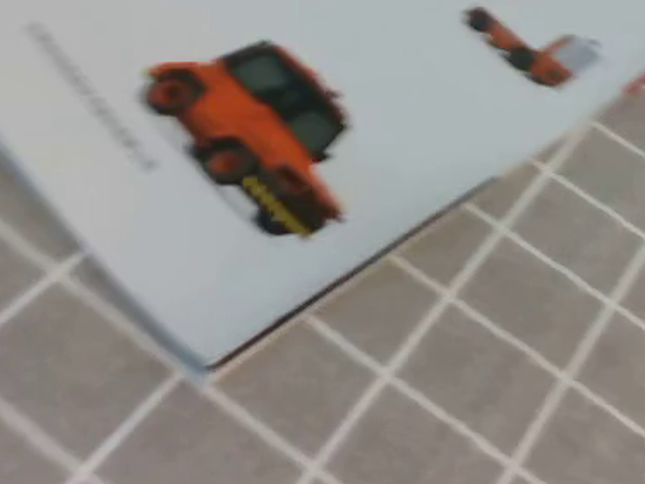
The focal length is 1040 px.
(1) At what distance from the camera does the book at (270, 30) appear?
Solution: 40.5 centimeters
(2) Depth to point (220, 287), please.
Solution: 33.1 centimeters
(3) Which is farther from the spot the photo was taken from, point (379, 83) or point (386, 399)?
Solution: point (379, 83)
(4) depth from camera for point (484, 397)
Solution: 33.4 centimeters
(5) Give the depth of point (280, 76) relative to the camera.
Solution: 39.2 centimeters
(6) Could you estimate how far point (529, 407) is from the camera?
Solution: 33.6 centimeters
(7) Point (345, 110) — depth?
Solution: 39.1 centimeters
